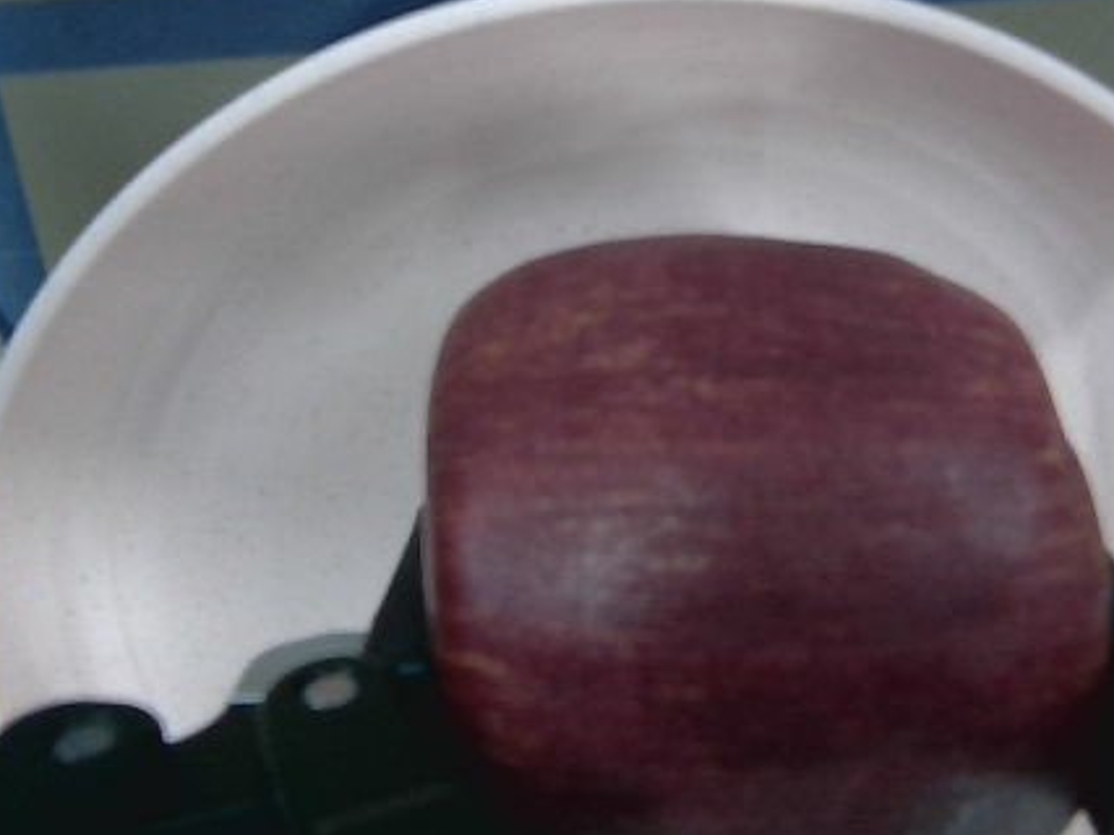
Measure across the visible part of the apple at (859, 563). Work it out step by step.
Physical size ≈ 6.5 cm
Opposite edges: (426, 563), (1107, 563)
Size in the image = 1107 − 426 = 681 px
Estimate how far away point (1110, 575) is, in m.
0.12
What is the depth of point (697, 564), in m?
0.10
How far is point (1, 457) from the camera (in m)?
0.16
